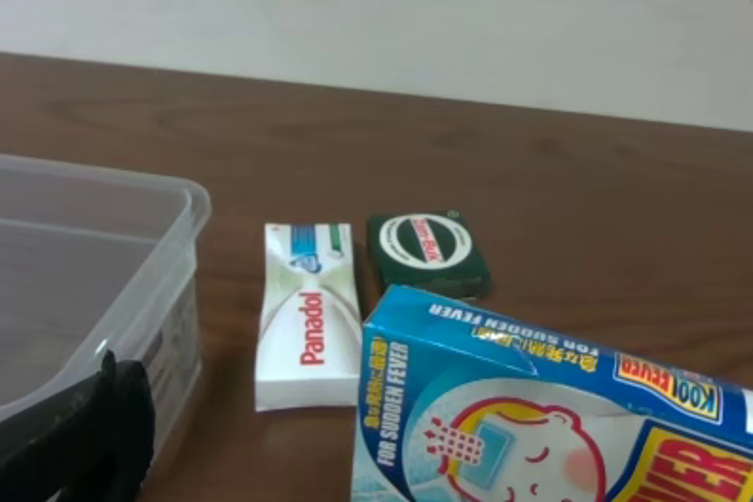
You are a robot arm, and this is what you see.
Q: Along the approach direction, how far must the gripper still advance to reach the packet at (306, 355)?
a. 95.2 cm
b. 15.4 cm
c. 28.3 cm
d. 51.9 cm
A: b
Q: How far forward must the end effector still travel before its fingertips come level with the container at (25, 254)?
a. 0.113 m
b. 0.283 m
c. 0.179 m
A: c
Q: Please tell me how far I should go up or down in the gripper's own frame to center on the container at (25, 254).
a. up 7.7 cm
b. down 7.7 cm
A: b
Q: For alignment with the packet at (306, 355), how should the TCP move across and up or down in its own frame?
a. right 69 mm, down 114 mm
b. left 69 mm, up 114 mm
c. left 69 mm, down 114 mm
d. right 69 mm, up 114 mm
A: c
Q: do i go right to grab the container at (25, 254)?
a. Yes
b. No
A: b
